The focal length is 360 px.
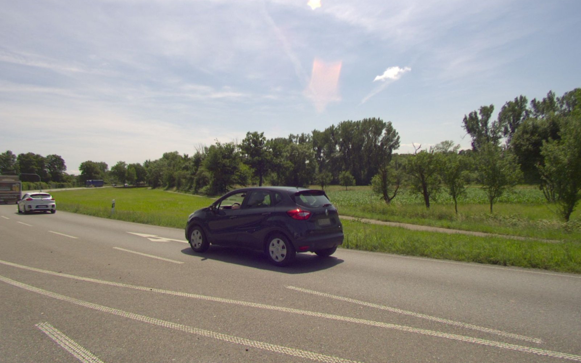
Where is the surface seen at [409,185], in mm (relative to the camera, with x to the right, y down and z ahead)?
(7876, 293, 24645)

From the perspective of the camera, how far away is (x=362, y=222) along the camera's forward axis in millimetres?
6844

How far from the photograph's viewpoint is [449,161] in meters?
24.0

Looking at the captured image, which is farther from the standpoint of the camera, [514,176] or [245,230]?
[514,176]

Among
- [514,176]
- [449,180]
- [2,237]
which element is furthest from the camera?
[449,180]

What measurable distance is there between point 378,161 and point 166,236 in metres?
19.1

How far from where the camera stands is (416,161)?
78.3 ft

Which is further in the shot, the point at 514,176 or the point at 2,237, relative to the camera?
the point at 514,176

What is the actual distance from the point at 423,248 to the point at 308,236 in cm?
336

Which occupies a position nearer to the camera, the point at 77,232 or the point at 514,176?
the point at 77,232

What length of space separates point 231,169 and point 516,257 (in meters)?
56.3

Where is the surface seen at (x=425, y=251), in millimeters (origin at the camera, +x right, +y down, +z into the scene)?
(3050, 1530, 8396)

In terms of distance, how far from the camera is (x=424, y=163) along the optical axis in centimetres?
2377

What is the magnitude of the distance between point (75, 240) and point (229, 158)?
51061 mm

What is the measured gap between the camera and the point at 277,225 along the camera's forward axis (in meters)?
7.09

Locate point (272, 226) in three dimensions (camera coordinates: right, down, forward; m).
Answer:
(-0.36, 0.85, 7.07)

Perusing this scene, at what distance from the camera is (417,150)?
25.1m

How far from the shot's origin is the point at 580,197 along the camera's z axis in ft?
59.8

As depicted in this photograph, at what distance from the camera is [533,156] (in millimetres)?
31661

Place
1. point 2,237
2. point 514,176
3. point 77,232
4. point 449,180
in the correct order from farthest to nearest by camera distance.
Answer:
1. point 449,180
2. point 514,176
3. point 77,232
4. point 2,237

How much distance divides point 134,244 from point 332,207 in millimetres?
6293

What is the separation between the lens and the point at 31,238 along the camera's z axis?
11044 millimetres

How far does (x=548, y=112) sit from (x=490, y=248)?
3135cm
